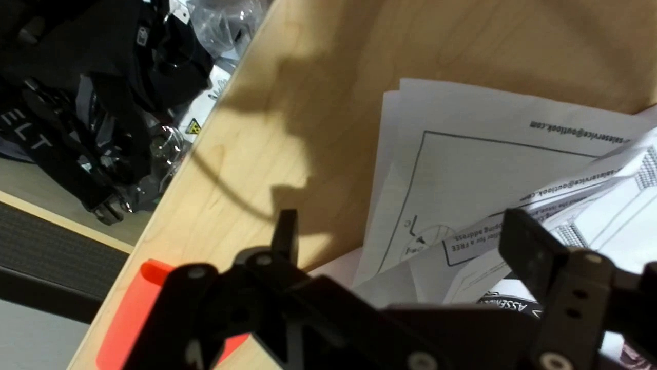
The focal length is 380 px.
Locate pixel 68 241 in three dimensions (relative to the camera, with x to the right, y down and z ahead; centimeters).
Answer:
(-79.5, 16.9, 114.0)

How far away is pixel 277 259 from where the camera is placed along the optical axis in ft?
0.379

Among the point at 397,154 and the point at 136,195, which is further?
the point at 136,195

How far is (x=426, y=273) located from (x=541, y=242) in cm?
11.9

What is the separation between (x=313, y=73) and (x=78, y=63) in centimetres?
27.5

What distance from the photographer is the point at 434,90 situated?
16.2cm

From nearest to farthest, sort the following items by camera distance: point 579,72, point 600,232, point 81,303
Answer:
point 579,72, point 600,232, point 81,303

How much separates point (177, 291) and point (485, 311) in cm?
7.9

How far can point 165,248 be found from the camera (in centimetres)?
24.3

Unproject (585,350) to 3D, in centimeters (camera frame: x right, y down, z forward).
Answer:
(4.8, 3.1, 7.2)

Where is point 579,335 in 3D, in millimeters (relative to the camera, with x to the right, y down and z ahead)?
(50, 30, 76)

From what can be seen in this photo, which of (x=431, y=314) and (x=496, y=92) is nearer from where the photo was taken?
(x=431, y=314)

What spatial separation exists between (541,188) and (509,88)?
0.059m

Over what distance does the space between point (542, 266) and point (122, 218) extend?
17.50 inches

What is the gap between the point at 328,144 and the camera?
218mm

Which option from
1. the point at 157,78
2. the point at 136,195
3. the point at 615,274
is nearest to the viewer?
the point at 615,274

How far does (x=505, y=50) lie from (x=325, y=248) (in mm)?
161

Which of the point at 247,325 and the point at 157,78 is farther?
the point at 157,78

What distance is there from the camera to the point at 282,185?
229 millimetres

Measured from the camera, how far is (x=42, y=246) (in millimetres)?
1133

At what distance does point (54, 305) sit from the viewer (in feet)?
3.990

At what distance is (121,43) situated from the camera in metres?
0.344

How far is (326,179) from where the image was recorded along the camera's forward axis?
0.230 meters
